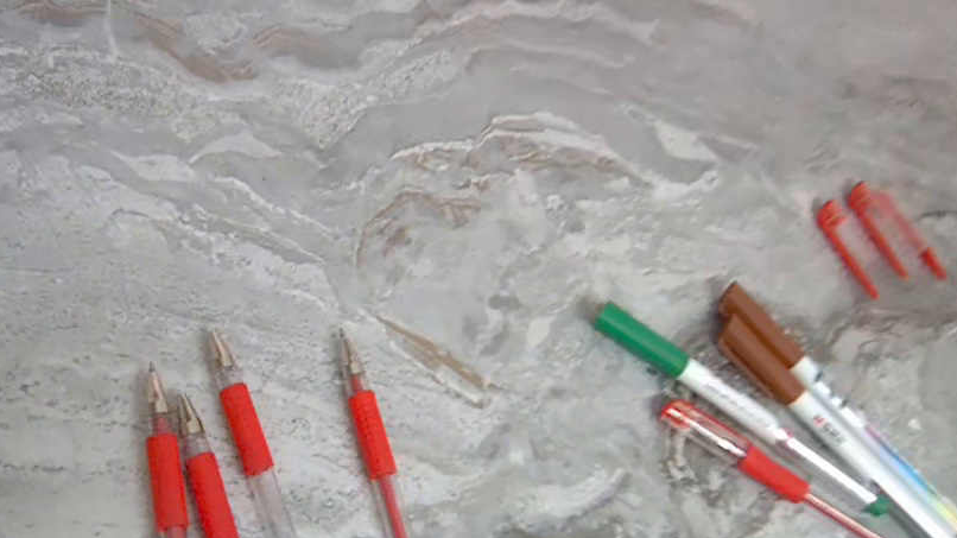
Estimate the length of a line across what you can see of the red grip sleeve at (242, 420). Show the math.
True size ≈ 3.0 cm
Edge pixels: (231, 386), (260, 473)
Size in pixels = √((260 − 231)² + (473 − 386)²) = 92 px
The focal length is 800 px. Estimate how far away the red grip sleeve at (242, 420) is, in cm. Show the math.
Depth = focal length × true size ÷ size in pixels = 800 × 3.0 ÷ 92 = 26.1 cm
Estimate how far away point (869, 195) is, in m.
0.411
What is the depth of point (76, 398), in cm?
26.9
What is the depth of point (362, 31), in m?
0.368
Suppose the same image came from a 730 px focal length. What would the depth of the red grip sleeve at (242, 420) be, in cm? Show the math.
Depth = focal length × true size ÷ size in pixels = 730 × 3.0 ÷ 92 = 23.8 cm
